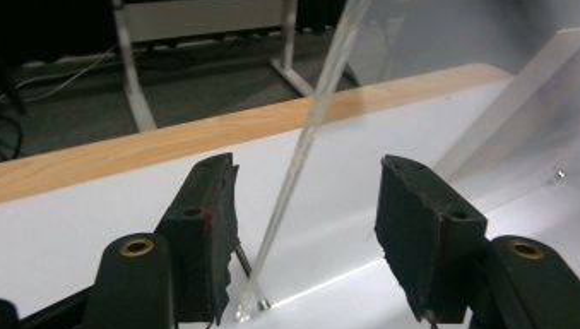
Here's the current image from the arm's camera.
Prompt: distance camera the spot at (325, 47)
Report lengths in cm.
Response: 232.1 centimetres

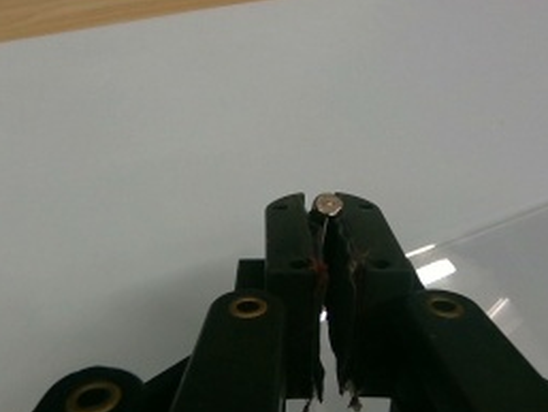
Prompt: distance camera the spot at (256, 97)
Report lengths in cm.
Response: 21.5 centimetres

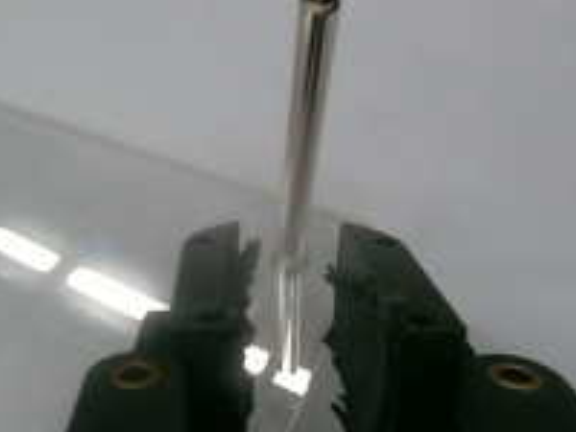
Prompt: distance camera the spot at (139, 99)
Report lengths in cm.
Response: 18.1 centimetres

